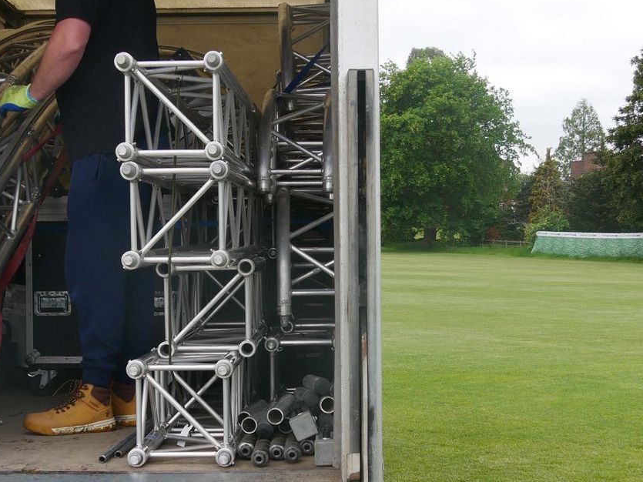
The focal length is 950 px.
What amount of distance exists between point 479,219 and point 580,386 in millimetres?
60558

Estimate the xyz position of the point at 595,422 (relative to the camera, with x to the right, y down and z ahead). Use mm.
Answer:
(1851, 1226, 6497)

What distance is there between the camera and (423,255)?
52.9 metres

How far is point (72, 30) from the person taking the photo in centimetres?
382

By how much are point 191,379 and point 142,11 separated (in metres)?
1.66

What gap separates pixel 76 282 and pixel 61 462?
2.87ft

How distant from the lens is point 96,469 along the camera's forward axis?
318cm

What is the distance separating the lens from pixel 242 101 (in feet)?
15.2

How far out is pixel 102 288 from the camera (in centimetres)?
389

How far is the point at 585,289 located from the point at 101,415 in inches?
717

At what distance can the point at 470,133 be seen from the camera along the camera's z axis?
6754cm

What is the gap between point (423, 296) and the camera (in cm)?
1854

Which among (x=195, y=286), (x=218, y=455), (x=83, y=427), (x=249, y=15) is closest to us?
(x=218, y=455)

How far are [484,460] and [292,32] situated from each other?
293 cm

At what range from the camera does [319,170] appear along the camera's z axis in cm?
477

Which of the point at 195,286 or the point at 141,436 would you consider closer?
the point at 141,436

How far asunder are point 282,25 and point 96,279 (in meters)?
2.40

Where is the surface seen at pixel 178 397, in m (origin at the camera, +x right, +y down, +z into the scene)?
(-0.68, 0.74, 4.47)

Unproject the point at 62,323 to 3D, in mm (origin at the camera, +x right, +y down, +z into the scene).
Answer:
(-1450, 463, 5301)

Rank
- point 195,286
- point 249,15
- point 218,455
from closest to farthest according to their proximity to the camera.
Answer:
point 218,455 → point 195,286 → point 249,15

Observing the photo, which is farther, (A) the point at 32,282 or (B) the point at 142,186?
(A) the point at 32,282

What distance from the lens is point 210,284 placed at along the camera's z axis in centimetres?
546
